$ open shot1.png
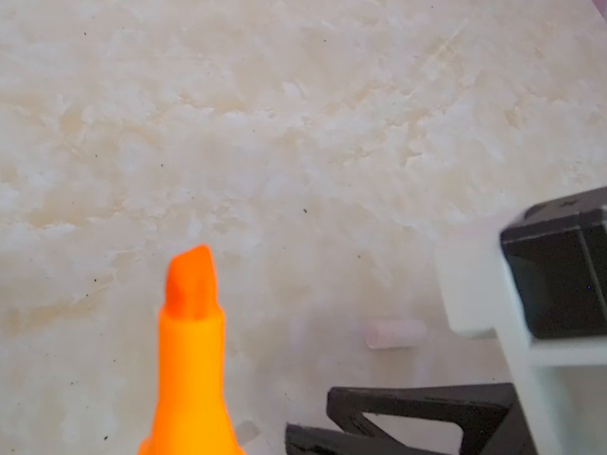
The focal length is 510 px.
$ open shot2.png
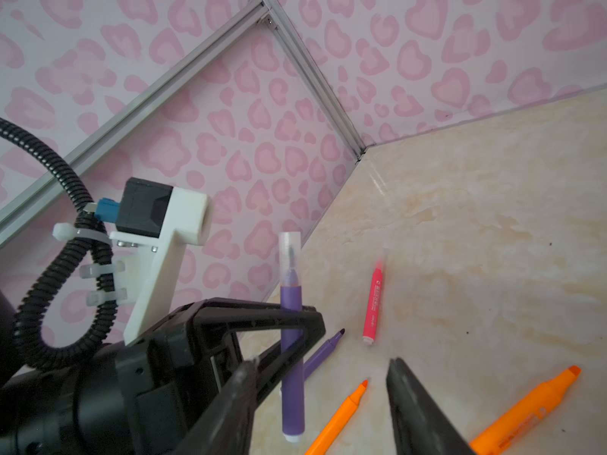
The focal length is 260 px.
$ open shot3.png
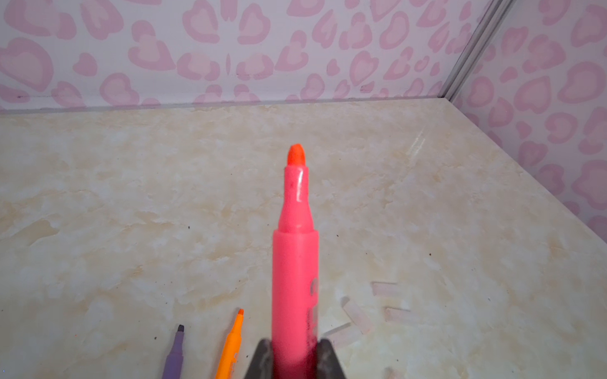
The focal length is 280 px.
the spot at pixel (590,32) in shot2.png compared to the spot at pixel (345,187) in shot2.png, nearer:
The spot at pixel (590,32) in shot2.png.
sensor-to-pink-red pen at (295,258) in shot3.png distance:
0.084m.
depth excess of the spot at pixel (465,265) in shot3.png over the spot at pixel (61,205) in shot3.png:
0.077m.
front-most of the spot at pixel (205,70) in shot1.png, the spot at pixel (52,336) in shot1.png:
The spot at pixel (52,336) in shot1.png.
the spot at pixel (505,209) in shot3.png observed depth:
0.516m.
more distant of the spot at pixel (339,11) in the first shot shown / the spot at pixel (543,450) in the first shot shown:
The spot at pixel (339,11) in the first shot shown.
